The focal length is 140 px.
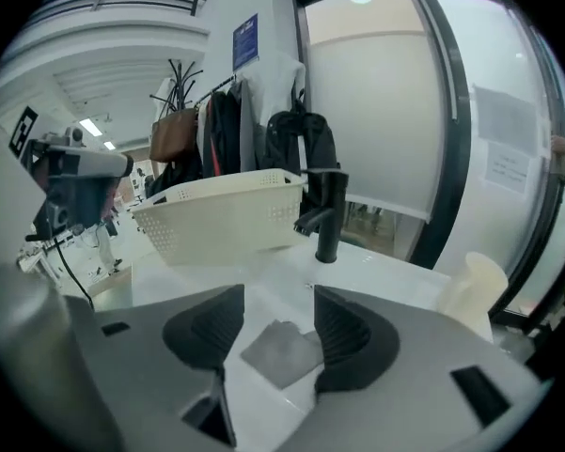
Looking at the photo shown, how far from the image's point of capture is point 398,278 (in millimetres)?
216

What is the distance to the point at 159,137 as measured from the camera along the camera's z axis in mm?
574

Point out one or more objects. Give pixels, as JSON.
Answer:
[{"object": "grey towel", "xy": [281, 353]}]

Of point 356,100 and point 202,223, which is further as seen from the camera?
point 356,100

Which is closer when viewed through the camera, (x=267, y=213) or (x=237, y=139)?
(x=267, y=213)

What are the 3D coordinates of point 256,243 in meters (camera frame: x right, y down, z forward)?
(-0.054, 0.037, 0.291)

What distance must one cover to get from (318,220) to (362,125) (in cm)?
93.7

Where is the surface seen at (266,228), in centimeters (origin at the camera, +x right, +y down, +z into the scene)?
(-3.1, 0.6, 27.7)

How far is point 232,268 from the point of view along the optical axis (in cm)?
28.4

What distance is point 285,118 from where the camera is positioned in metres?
0.479

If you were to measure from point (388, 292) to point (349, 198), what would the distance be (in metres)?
0.888

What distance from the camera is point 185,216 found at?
0.727 feet

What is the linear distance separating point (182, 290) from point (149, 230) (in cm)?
13.3

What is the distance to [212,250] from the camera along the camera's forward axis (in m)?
0.273

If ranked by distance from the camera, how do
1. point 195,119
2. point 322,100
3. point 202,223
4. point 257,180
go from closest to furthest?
point 202,223 → point 257,180 → point 195,119 → point 322,100

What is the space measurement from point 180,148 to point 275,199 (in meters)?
0.717

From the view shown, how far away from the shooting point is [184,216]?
0.221 metres

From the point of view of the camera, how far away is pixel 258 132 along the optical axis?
0.586 metres
